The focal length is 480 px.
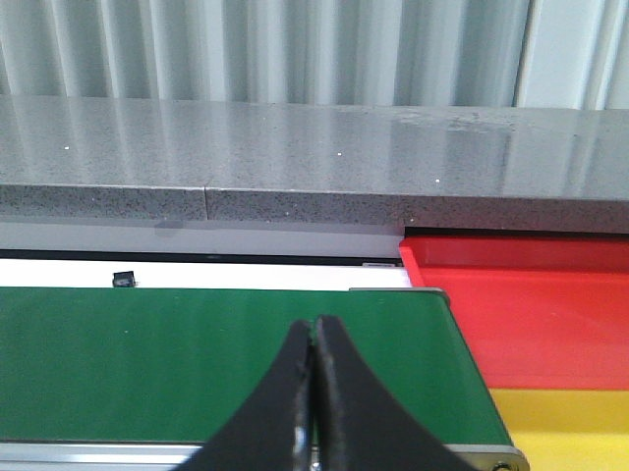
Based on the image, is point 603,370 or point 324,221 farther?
point 324,221

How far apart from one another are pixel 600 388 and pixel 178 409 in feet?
0.915

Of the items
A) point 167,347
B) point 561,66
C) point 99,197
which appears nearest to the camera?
point 167,347

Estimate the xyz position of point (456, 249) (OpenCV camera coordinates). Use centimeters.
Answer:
(16.4, 2.9, 54.8)

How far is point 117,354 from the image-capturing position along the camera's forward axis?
30.7cm

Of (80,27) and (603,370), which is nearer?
(603,370)

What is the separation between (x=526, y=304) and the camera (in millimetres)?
487

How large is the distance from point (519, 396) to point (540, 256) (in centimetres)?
25.1

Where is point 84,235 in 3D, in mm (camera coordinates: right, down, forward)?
(-265, 13, 568)

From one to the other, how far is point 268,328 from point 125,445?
117mm

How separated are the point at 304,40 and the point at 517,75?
16.57 inches

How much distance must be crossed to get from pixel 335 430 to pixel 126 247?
55.0 cm

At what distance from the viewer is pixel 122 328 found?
332mm

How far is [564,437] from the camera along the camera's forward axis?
0.333 meters

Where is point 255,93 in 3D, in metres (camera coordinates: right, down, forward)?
(-0.115, -0.264, 0.983)

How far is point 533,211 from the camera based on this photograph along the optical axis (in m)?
0.516

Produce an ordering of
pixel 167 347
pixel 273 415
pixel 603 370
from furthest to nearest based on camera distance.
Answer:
pixel 603 370, pixel 167 347, pixel 273 415

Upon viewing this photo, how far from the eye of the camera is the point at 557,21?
0.899 m

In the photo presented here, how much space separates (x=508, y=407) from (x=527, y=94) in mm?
775

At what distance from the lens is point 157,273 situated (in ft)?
1.787

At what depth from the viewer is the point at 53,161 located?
23.76 inches

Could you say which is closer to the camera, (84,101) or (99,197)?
(99,197)

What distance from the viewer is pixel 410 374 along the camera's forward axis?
0.961ft
